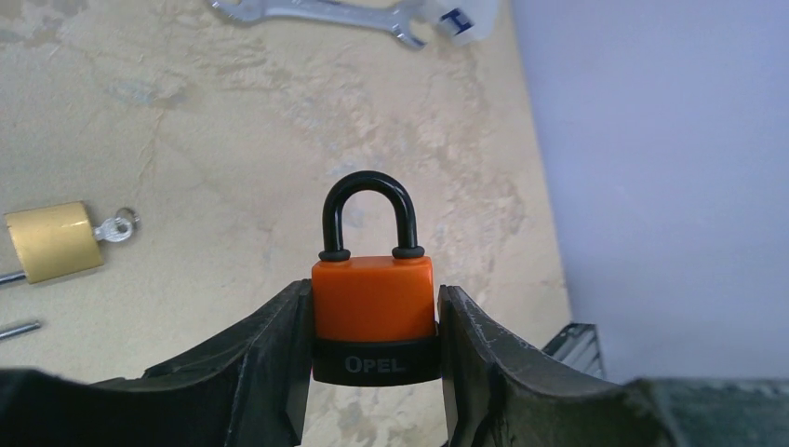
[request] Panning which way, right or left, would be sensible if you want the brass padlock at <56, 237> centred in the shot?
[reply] left
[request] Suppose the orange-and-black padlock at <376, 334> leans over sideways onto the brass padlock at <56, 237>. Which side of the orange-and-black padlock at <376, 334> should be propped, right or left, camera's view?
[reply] left
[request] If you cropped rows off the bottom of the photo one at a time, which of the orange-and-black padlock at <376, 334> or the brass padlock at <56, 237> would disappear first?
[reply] the orange-and-black padlock
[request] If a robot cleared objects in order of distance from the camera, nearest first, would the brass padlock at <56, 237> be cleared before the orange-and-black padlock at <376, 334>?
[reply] no
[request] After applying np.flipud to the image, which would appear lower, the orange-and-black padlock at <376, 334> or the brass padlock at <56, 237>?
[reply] the brass padlock
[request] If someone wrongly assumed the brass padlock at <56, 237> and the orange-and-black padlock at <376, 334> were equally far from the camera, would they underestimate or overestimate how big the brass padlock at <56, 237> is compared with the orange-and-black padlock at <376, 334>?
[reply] underestimate
